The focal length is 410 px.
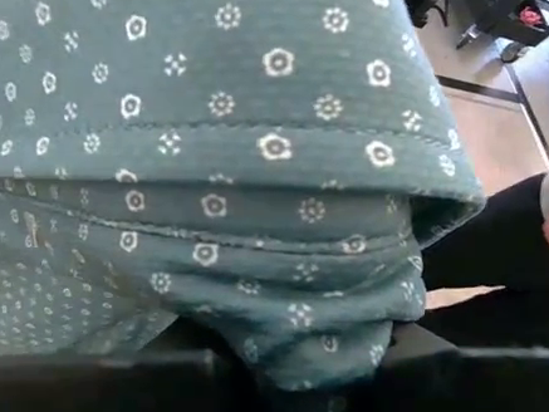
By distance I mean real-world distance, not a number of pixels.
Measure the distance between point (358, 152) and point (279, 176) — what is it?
13mm

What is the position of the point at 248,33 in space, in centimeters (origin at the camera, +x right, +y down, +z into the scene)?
(-0.4, -2.8, 6.5)

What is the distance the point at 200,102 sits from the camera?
67 millimetres

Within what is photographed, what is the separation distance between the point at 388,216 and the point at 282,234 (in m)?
0.017

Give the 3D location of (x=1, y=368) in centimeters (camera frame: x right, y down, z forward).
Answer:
(-2.3, 1.4, 3.2)

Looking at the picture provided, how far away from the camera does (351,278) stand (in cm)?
6.6

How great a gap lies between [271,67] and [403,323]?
1.90 inches

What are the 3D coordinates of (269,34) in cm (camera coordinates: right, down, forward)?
(-0.1, -2.8, 6.5)

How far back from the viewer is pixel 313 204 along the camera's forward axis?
0.064 meters

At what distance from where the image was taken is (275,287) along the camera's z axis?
0.065 meters

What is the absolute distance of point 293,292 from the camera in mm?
65

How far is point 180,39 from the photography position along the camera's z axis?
0.220ft

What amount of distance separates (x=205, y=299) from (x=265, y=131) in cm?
2.9

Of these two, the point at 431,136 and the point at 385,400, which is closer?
the point at 385,400

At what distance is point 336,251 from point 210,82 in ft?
0.112

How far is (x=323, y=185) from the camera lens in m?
0.063

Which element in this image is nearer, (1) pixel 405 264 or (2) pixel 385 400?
(2) pixel 385 400

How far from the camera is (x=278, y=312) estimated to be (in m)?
0.064

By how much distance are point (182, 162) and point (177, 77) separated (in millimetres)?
15

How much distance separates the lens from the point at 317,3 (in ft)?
0.216
